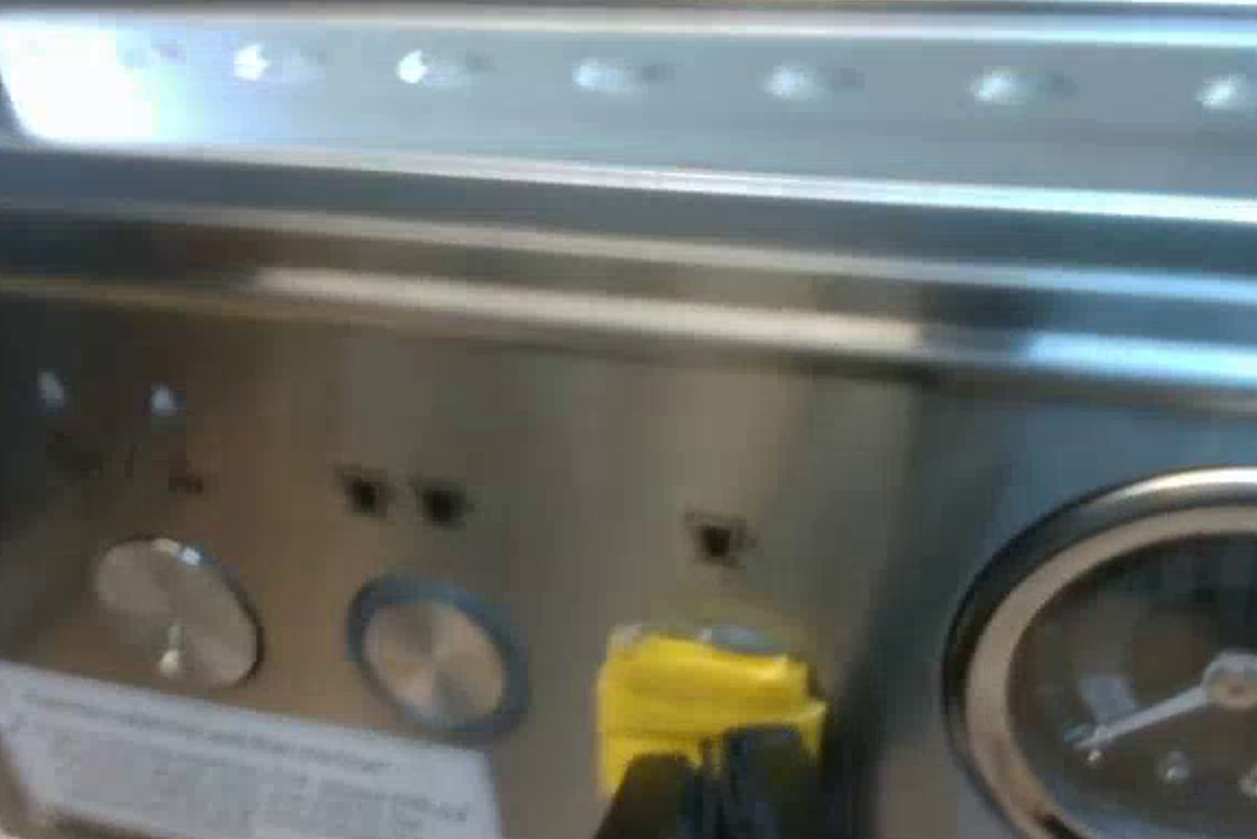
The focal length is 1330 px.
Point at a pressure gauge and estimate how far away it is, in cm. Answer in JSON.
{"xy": [1201, 697], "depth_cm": 11.3}
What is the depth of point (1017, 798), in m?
0.122
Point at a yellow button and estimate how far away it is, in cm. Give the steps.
Pixel: (697, 686)
Edge pixels: (595, 718), (814, 670)
Size in pixels = sqrt((814 - 595)^2 + (718 - 670)^2) = 224 px
Real size ≈ 2.2 cm
Distance from the camera = focal length * real size / size in pixels = 1330 * 2.2 / 224 = 13.1 cm
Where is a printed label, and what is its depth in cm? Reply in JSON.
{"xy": [237, 789], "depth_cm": 15.8}
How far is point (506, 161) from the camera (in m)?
0.100
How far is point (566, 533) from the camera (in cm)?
11.9
